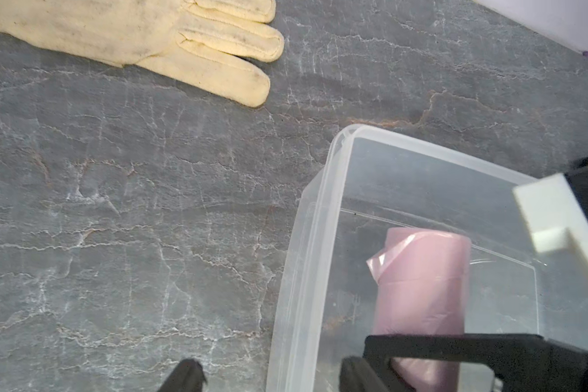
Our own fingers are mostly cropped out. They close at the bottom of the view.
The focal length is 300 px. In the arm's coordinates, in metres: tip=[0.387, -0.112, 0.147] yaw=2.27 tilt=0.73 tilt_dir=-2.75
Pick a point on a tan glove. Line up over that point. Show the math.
Tan glove: pixel (169, 6)
Going straight down, the gripper lands at: (217, 320)
Offset right in the image ≈ -0.048 m
Offset up in the image ≈ 0.229 m
Image right, in the arm's axes = (cos(yaw), sin(yaw)) = (cos(2.27), sin(2.27)) = (-0.644, 0.765)
Image up, in the arm's axes = (-sin(yaw), cos(yaw)) = (-0.765, -0.644)
Move = offset right * image right + offset up * image up = -0.048 * (-0.644, 0.765) + 0.229 * (-0.765, -0.644) = (-0.144, -0.184) m
Goal = tip + move = (0.387, -0.112) + (-0.144, -0.184) = (0.243, -0.296) m
Distance to move = sqrt((-0.144)^2 + (-0.184)^2) = 0.234 m
Lined up before moving (within 0.02 m)? 0.234 >= 0.02, so no
